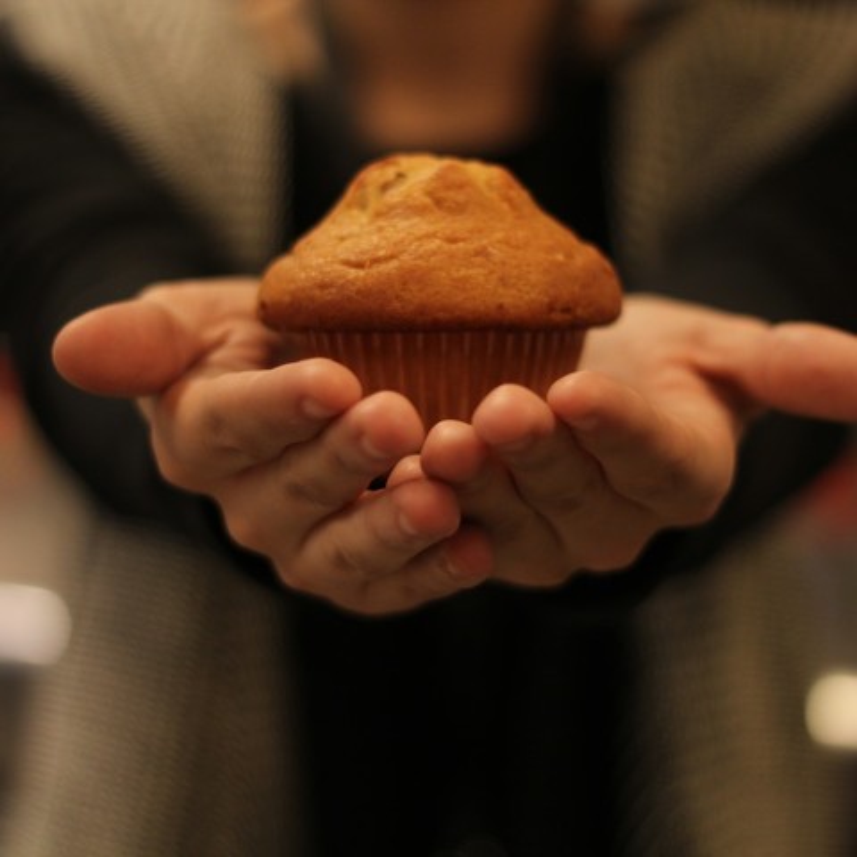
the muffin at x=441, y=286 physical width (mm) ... 74
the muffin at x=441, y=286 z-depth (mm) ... 313
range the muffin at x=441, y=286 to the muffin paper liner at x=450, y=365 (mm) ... 21
